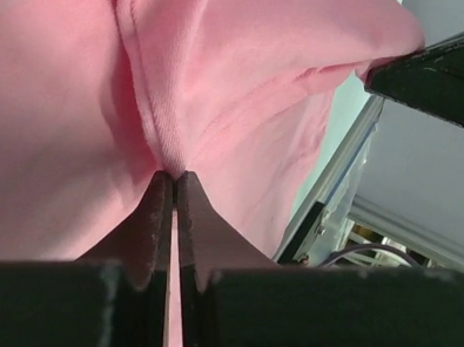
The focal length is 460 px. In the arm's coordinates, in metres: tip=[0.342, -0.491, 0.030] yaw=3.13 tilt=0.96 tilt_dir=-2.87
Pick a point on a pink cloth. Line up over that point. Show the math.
Pink cloth: at (44, 24)
Where the gripper would land: (139, 163)
Gap right in the picture ≈ -0.028 m
Gap up in the picture ≈ 0.062 m
Picture right, in the arm's axes = (cos(yaw), sin(yaw)) = (cos(3.13), sin(3.13)) = (-1.000, 0.012)
Picture up, in the arm's axes = (-sin(yaw), cos(yaw)) = (-0.012, -1.000)
Move = gap right × picture right + gap up × picture up = -0.028 × (-1.000, 0.012) + 0.062 × (-0.012, -1.000) = (0.027, -0.062) m
Target = tip + move = (0.342, -0.491) + (0.027, -0.062) = (0.369, -0.553) m
Length of the move = √(0.027² + (-0.062)²) = 0.068 m
Lined up to begin with (within 0.02 m)? 0.068 ≥ 0.02, so no
